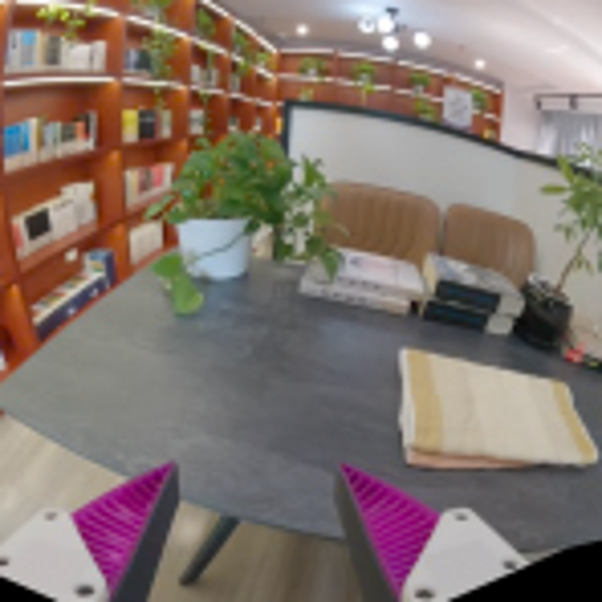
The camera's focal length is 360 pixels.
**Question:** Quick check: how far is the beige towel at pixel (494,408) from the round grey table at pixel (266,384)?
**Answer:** Around 0.315 m

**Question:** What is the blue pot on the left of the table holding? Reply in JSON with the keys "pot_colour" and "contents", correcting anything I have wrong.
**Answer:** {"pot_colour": "white, not blue", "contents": "a leafy green plant"}

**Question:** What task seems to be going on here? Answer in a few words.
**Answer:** Probably handling or folding cloth

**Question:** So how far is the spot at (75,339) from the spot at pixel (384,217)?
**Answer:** Around 0.963 m

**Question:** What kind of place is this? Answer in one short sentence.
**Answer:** It is an indoor room lined with wooden bookshelves, like a library or study.

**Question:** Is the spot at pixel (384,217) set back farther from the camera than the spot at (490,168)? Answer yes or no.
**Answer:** No

